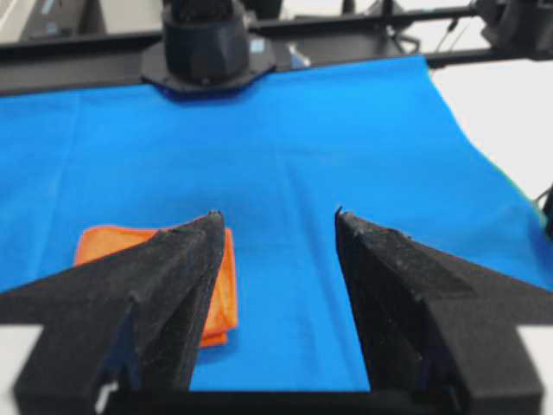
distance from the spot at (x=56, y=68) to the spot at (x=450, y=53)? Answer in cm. 60.7
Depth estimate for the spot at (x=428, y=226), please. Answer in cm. 57.7
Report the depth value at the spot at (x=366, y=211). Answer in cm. 59.6
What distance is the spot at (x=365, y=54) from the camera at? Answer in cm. 85.4
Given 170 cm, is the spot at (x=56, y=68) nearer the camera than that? yes
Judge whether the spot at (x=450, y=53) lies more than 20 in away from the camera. yes
